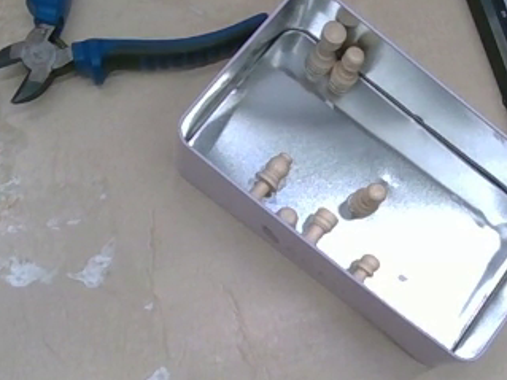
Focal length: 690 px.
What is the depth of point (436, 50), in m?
0.420
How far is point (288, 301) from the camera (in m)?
0.381
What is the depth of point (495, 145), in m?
0.372
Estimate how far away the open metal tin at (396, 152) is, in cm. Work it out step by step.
Actual span ≈ 12.3 cm
Edges: (305, 269), (447, 88)
Span in pixels = √((447 − 305)² + (269 − 88)²) = 230 px
Depth = focal length × actual span / span in pixels = 690 × 12.3 / 230 = 36.9 cm
